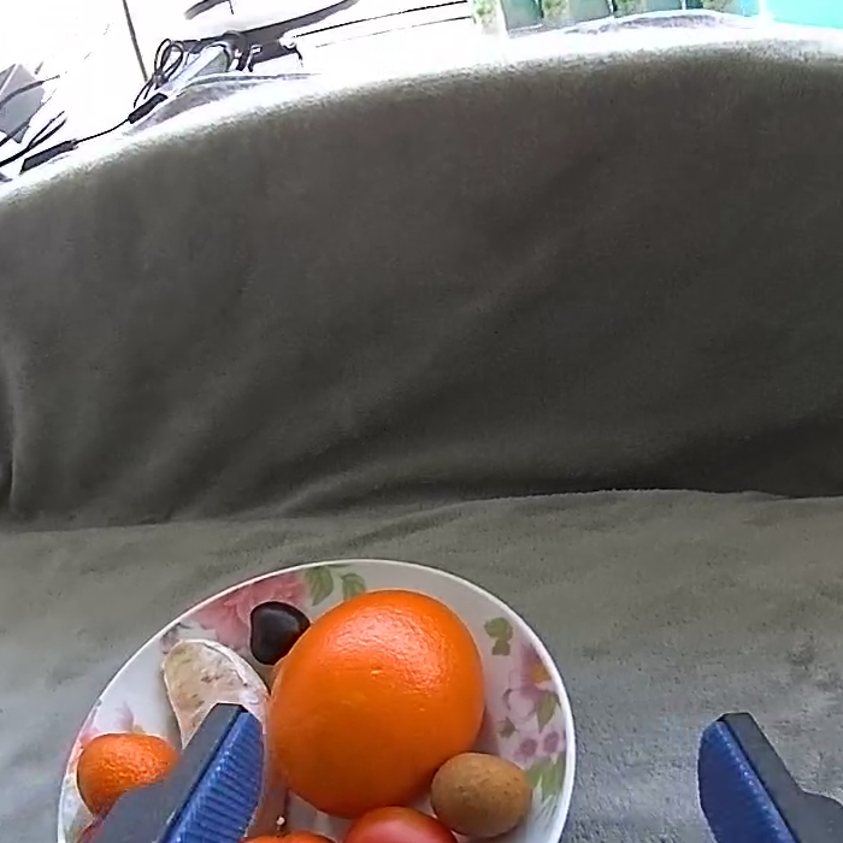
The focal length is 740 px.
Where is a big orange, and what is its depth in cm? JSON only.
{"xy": [379, 694], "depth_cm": 20.1}
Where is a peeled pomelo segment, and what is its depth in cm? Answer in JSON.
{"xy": [205, 672], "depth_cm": 25.7}
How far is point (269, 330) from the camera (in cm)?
33.3
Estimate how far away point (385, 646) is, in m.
0.208
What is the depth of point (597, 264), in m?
0.288
